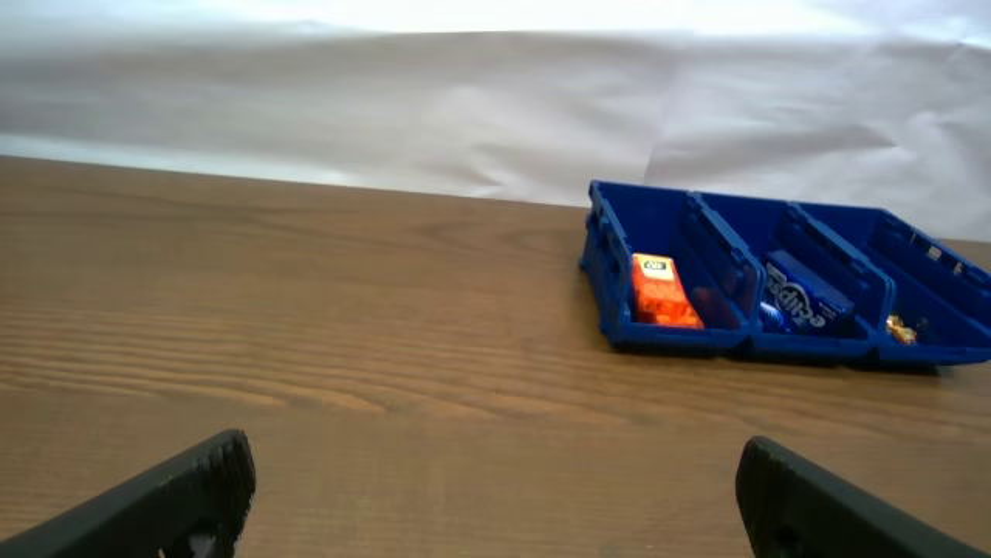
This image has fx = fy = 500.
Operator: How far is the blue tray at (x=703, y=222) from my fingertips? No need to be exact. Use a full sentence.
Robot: The distance from the fingertips to the blue tray at (x=703, y=222) is 16 inches.
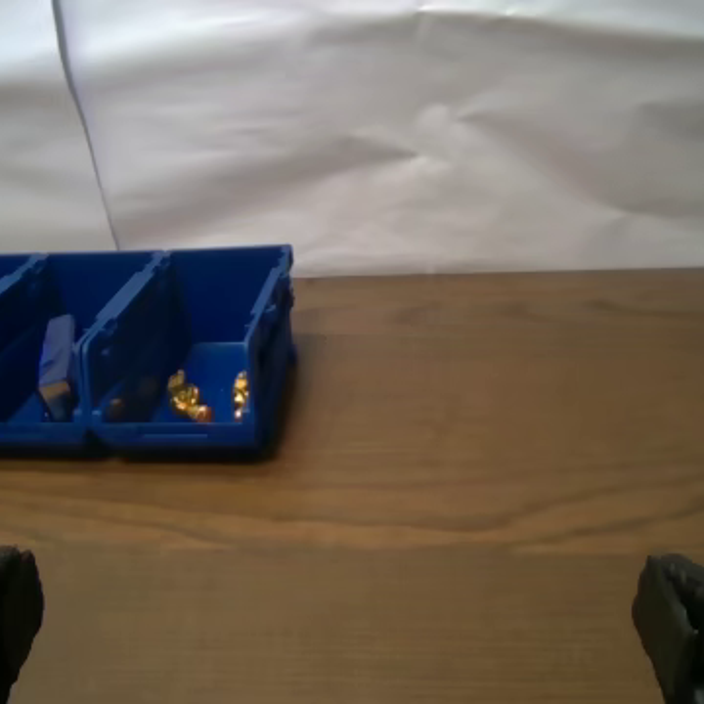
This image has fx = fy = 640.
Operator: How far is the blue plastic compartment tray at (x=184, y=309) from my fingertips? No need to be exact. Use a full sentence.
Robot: The distance from the fingertips to the blue plastic compartment tray at (x=184, y=309) is 17 inches.
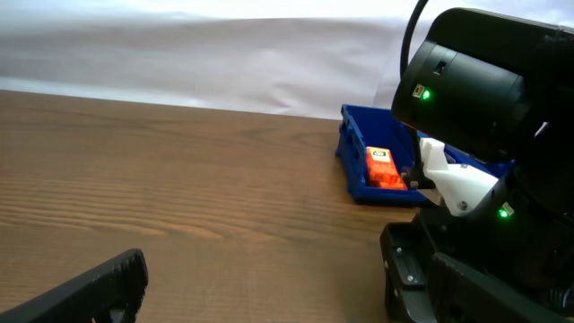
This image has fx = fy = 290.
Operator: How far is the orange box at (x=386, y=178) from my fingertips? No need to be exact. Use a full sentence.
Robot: The distance from the fingertips to the orange box at (x=386, y=178) is 13 inches.
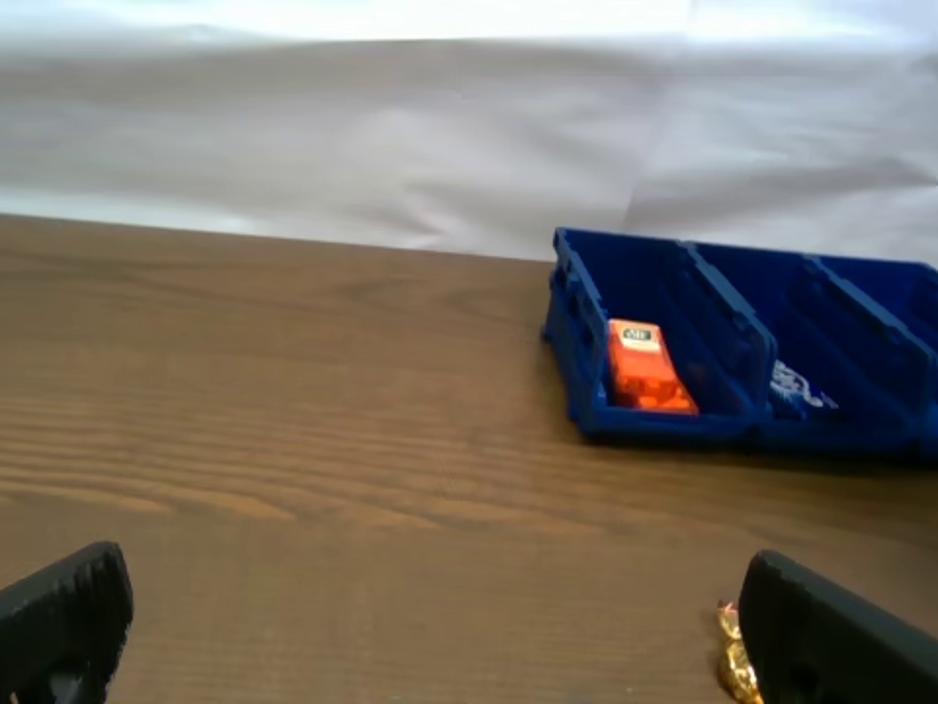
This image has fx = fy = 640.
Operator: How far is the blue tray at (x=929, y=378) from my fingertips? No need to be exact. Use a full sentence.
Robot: The distance from the fingertips to the blue tray at (x=929, y=378) is 16 inches.
